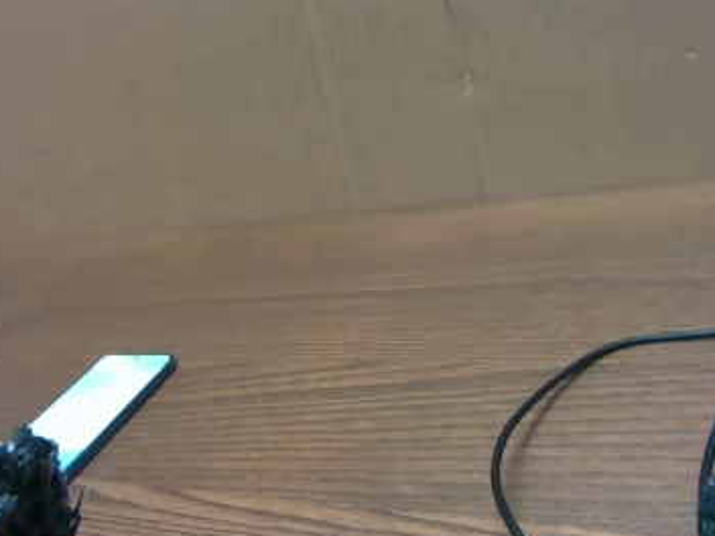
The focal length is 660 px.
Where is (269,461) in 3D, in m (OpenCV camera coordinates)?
(-0.051, 0.114, 0.400)

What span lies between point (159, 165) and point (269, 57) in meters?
0.205

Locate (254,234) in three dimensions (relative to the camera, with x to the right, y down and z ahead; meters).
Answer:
(-0.111, -0.037, 0.728)

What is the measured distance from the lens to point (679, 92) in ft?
1.736

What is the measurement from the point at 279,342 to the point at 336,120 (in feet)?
0.838

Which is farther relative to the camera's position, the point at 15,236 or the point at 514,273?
the point at 15,236

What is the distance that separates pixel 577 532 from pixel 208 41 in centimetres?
57.2

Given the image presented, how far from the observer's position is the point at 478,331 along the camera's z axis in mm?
456

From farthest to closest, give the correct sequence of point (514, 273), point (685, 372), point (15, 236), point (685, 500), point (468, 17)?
point (15, 236), point (468, 17), point (514, 273), point (685, 372), point (685, 500)

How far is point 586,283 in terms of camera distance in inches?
18.50

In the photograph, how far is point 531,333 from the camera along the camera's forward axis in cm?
43.7

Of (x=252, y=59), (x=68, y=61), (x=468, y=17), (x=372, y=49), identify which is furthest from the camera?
(x=68, y=61)

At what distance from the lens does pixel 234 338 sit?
21.35 inches

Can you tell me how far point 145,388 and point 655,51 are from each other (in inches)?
18.97

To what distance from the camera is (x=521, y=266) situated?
20.27 inches

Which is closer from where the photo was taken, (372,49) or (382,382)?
(382,382)

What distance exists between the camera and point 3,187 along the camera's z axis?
888 mm

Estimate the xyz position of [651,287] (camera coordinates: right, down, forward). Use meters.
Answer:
(0.203, 0.013, 0.443)

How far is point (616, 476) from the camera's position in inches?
12.55

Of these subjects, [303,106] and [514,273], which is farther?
[303,106]

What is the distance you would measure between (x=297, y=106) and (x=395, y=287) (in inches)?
9.42

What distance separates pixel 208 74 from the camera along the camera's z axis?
692 millimetres
